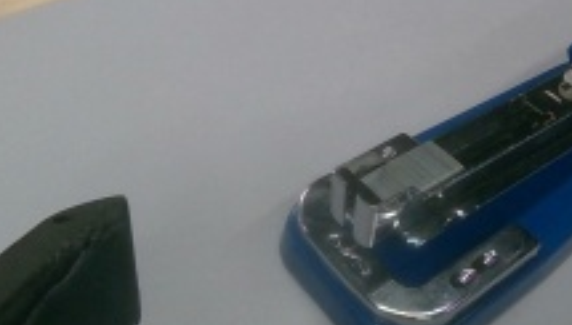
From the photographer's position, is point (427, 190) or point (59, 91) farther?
point (59, 91)

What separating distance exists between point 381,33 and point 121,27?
10.7 centimetres

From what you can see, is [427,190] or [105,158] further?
[105,158]

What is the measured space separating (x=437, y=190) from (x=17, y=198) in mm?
127

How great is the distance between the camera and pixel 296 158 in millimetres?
189

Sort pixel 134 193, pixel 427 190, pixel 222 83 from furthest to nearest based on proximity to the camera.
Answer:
1. pixel 222 83
2. pixel 134 193
3. pixel 427 190

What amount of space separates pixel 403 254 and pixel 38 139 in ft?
0.432

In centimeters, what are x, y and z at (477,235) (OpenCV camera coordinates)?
(4.9, 1.9, 14.4)

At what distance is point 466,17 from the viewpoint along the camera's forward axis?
0.243 m

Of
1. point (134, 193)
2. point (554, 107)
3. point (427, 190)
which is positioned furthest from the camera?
point (134, 193)

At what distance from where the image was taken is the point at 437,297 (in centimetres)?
13.3

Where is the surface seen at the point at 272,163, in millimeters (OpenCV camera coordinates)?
(-4, 1, 188)

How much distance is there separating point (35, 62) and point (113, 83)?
35 mm

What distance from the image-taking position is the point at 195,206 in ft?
0.580

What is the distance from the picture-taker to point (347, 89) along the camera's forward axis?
0.212 meters

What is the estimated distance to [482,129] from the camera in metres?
0.149

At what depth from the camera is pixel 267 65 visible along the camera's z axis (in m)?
0.224

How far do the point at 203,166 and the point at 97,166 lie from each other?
0.034 metres

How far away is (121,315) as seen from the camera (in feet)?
0.286

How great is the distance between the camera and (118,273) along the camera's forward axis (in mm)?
87

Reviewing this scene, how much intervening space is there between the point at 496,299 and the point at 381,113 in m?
0.085

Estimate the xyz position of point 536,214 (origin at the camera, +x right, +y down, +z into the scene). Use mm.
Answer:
(69, 14, 154)
